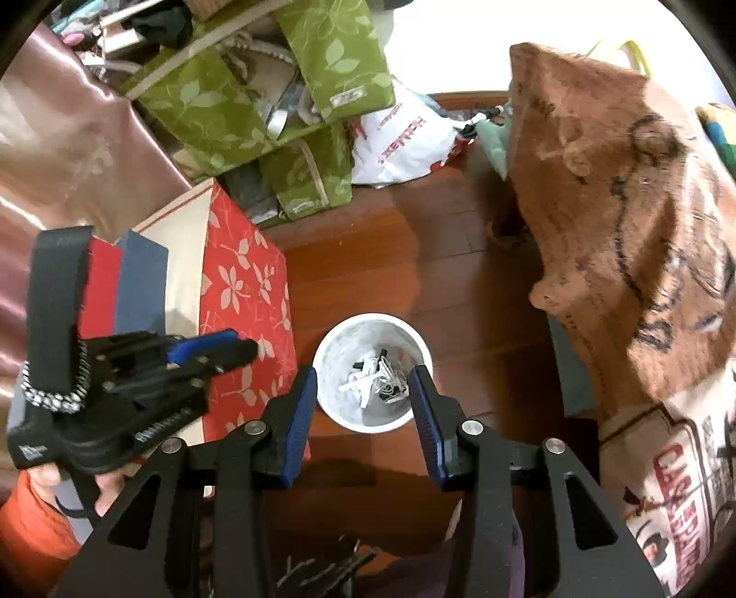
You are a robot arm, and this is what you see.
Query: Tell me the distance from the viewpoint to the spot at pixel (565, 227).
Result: Approximately 26.8 centimetres.
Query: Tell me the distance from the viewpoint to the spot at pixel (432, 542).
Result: Approximately 44.3 centimetres.
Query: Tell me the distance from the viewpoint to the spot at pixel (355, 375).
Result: Approximately 59.4 centimetres.
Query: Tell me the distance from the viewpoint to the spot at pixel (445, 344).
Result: Approximately 58.6 centimetres.
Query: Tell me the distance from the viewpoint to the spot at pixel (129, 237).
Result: Approximately 31.7 centimetres.
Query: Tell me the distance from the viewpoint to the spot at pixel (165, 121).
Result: Approximately 32.7 centimetres.
